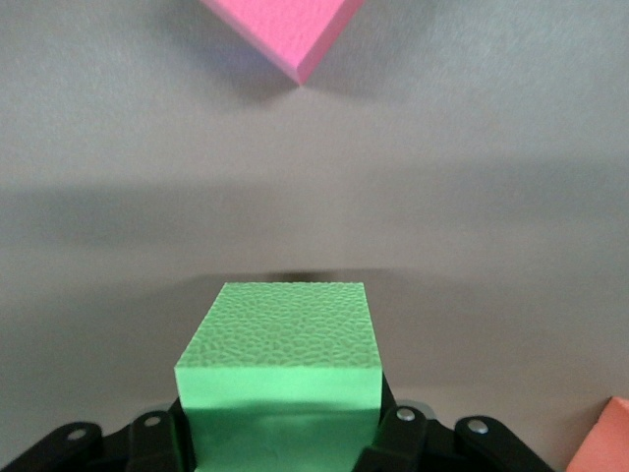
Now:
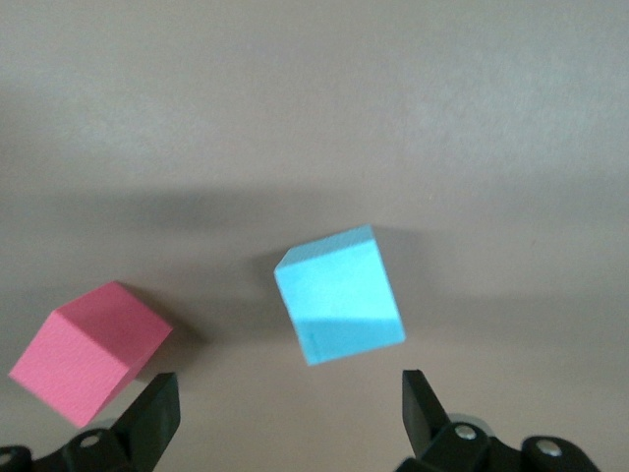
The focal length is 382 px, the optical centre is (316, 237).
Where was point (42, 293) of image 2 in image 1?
out of view
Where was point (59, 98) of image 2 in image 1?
out of view
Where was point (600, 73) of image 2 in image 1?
out of view
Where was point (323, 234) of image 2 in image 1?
out of view
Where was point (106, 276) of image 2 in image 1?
out of view
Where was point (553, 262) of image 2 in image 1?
out of view
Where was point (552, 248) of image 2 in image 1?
out of view
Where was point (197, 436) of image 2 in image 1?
[402, 193]
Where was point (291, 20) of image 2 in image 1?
out of view
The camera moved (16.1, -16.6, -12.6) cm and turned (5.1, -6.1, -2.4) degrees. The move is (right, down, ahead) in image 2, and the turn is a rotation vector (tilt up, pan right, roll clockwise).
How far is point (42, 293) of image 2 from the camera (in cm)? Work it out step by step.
Same point in image 1: out of view, so can't triangulate
Depth by eye ≈ 29.7 cm
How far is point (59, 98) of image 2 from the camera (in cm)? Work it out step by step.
Same point in image 1: out of view, so can't triangulate
Depth by eye ≈ 26.3 cm
